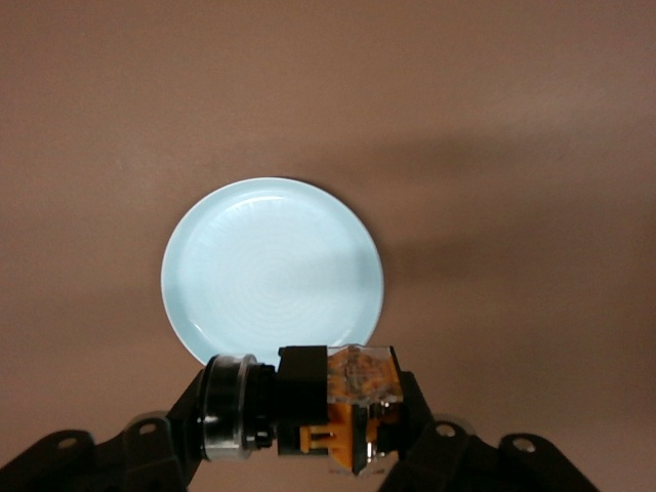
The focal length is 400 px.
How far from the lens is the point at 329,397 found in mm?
119

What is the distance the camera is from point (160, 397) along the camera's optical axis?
1.234ft

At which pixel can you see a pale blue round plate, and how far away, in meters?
(271,269), 0.344 meters

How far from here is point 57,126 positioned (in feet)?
1.06

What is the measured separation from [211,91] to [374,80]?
13.1 cm

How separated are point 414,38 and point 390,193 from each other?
4.82 inches

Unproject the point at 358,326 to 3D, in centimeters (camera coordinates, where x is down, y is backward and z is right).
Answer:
(6.6, -34.7, 2.3)

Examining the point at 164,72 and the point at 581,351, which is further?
the point at 581,351

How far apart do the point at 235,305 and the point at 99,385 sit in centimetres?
15.8

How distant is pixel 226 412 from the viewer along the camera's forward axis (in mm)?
120

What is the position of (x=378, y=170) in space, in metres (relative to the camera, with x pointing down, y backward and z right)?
(-0.067, -0.333, 0.040)

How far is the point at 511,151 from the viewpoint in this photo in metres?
0.33

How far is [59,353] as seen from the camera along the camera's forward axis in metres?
0.37

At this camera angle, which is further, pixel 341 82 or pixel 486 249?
pixel 486 249

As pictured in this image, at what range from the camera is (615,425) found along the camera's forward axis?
1.260ft

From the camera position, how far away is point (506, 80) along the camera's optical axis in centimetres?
31.8

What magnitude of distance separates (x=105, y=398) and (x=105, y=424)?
0.095 feet

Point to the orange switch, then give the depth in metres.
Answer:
(306, 411), 0.119 metres
